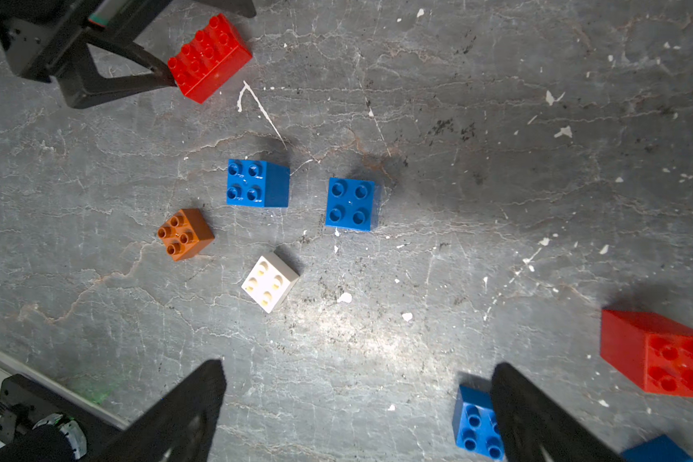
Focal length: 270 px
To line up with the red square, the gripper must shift right.
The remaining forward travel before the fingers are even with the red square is 4.2 cm.
